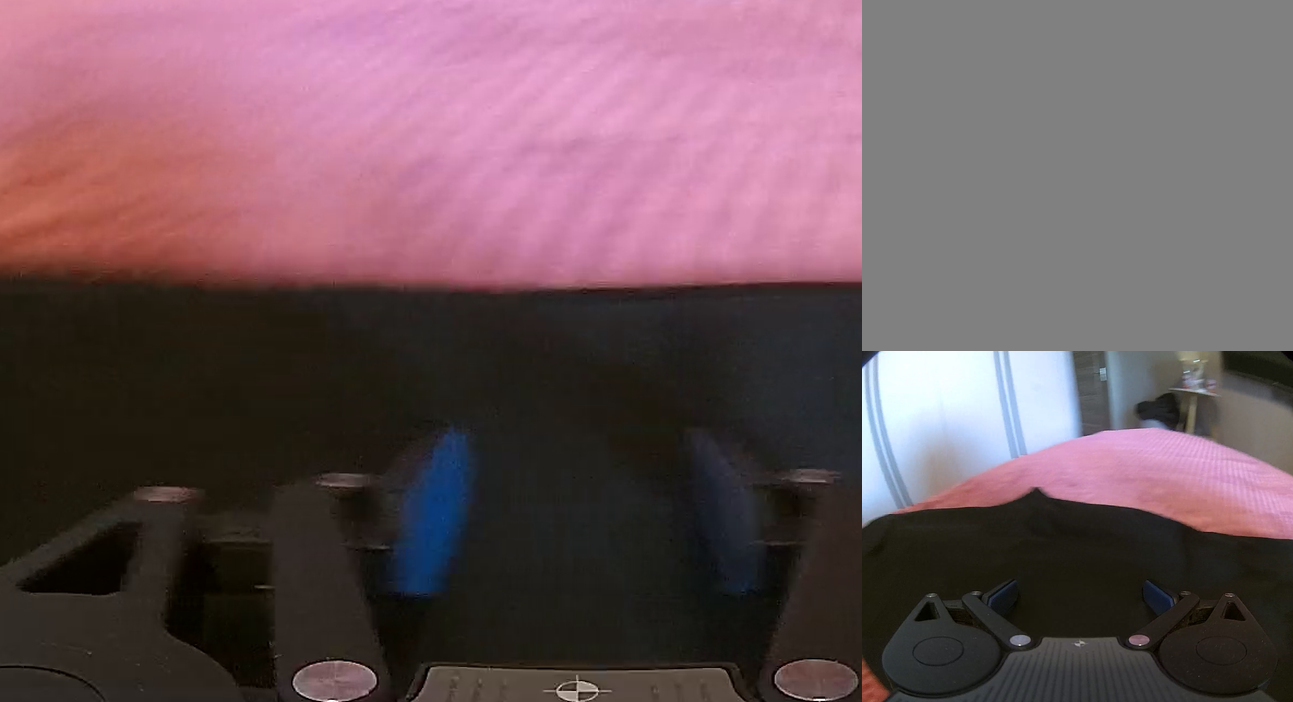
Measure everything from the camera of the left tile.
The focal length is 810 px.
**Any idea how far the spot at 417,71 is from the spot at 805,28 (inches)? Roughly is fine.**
7

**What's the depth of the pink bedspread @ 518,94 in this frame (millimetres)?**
274

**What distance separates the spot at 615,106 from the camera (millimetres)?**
264

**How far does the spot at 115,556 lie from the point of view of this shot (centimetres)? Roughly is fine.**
9

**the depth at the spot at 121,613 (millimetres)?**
71

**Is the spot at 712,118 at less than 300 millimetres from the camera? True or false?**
True.

